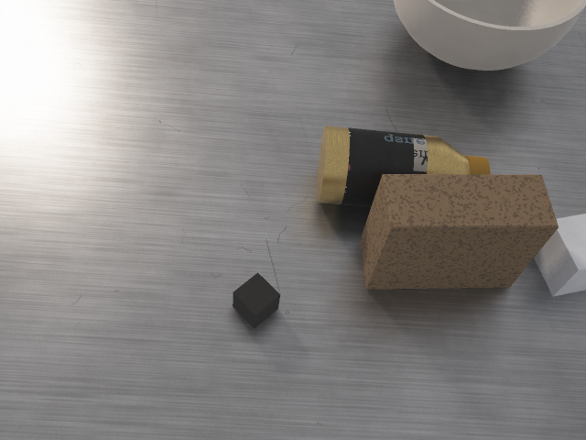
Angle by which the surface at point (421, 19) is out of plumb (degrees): 6
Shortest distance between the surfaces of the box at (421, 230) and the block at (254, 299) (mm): 59
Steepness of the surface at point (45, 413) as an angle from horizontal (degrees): 0
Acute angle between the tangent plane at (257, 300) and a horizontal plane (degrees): 0
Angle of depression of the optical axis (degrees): 57
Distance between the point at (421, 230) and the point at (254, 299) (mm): 106
